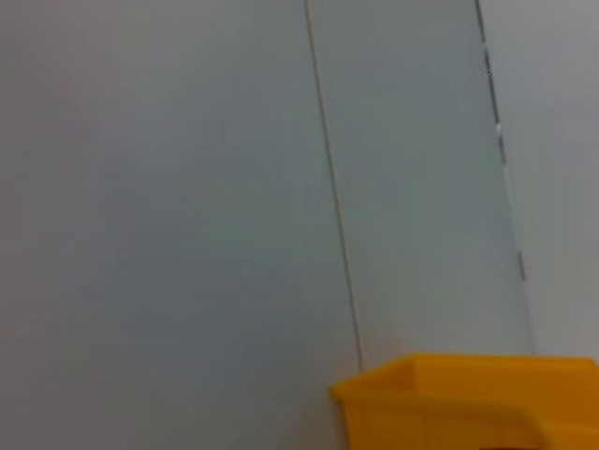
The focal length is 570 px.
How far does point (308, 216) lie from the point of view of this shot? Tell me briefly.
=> Roughly 53.3 cm.
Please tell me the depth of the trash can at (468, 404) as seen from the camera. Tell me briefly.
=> Depth: 41.9 cm.
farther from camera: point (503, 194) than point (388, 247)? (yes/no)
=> Yes.
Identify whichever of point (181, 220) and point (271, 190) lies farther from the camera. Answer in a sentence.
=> Point (271, 190) is further away.
